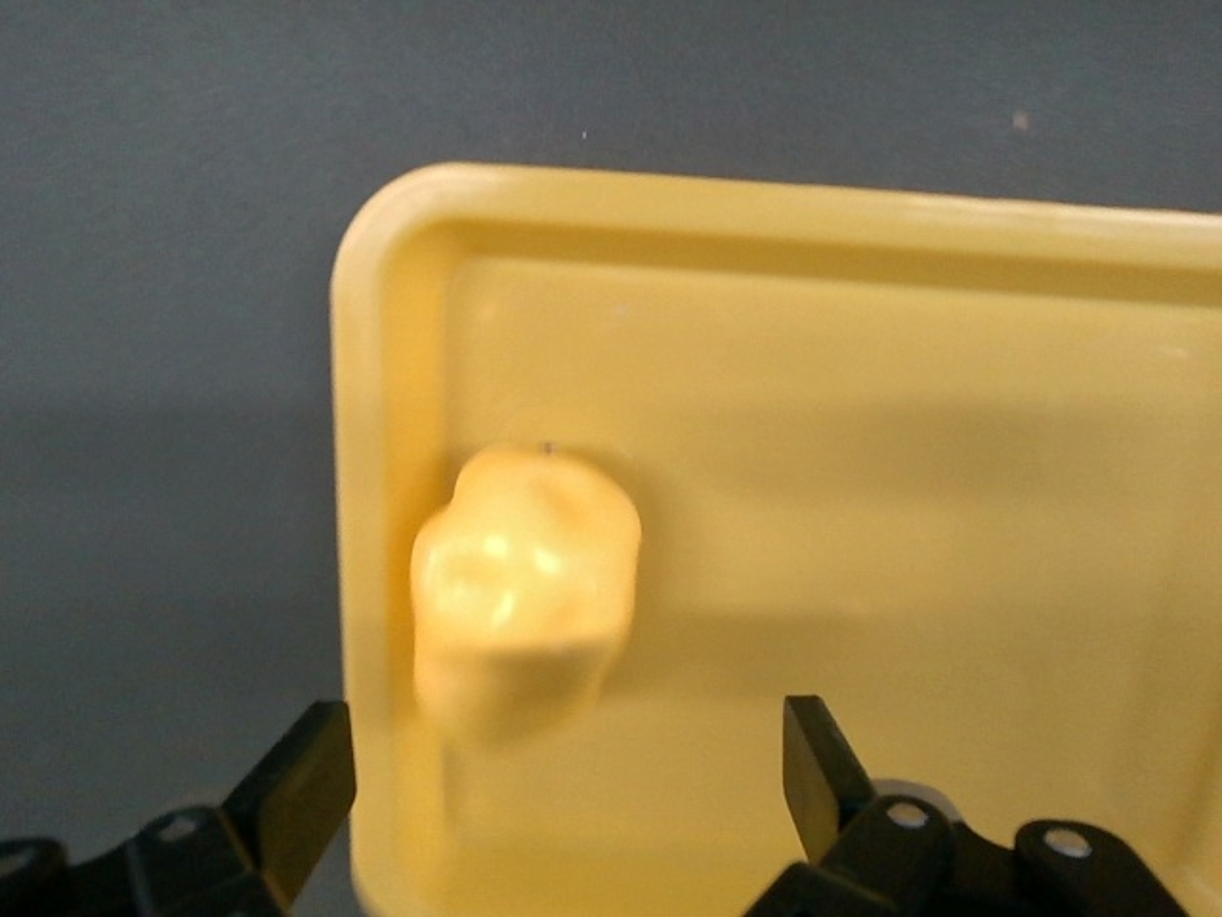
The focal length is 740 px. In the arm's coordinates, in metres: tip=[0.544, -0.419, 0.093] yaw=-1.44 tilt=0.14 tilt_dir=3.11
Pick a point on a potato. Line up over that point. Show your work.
Potato: at (526, 585)
Where the gripper would land: (584, 644)
Gap right in the image: about -0.015 m
Gap up in the image: about 0.021 m
Image right, in the arm's axes = (cos(yaw), sin(yaw)) = (cos(-1.44), sin(-1.44)) = (0.130, -0.991)
Image up, in the arm's axes = (-sin(yaw), cos(yaw)) = (0.991, 0.130)
Move = gap right * image right + gap up * image up = -0.015 * (0.130, -0.991) + 0.021 * (0.991, 0.130) = (0.019, 0.018) m
Goal = tip + move = (0.544, -0.419) + (0.019, 0.018) = (0.563, -0.401) m
Length of the move = sqrt(0.019^2 + 0.018^2) = 0.026 m
Lined up before the move (within 0.02 m)? 0.026 >= 0.02, so no
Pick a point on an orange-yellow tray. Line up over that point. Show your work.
Orange-yellow tray: at (860, 381)
Where the gripper would land: (584, 644)
Gap right in the image: about 0.085 m
Gap up in the image: about 0.070 m
Image right, in the arm's axes = (cos(yaw), sin(yaw)) = (cos(-1.44), sin(-1.44)) = (0.130, -0.991)
Image up, in the arm's axes = (-sin(yaw), cos(yaw)) = (0.991, 0.130)
Move = gap right * image right + gap up * image up = 0.085 * (0.130, -0.991) + 0.070 * (0.991, 0.130) = (0.080, -0.075) m
Goal = tip + move = (0.544, -0.419) + (0.080, -0.075) = (0.624, -0.494) m
Length of the move = sqrt(0.080^2 + (-0.075)^2) = 0.110 m
Lined up before the move (within 0.02 m)? 0.110 >= 0.02, so no
